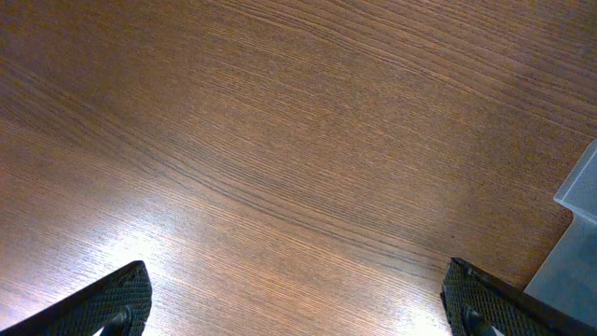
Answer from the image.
How much distance separates the camera from the container at (577, 244)? (Unit: mm) Number only. 259
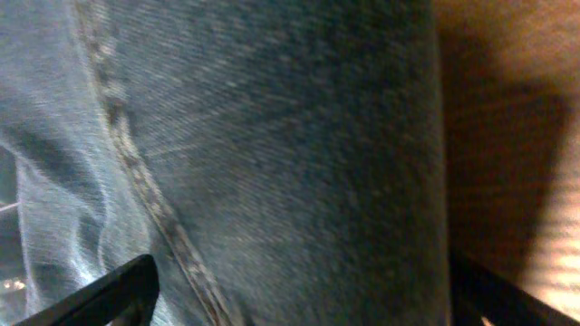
How much distance separates the camera from the spot at pixel (457, 39)? (Unit: mm) Number only. 81
